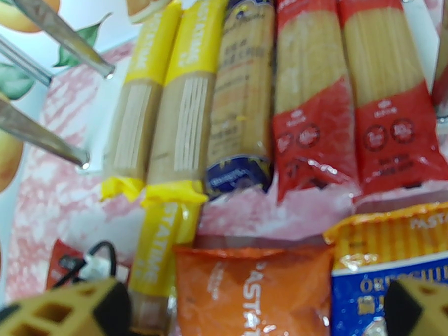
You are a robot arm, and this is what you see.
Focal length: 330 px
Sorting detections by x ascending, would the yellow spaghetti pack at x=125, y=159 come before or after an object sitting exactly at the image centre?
Before
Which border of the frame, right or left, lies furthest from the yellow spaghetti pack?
Right
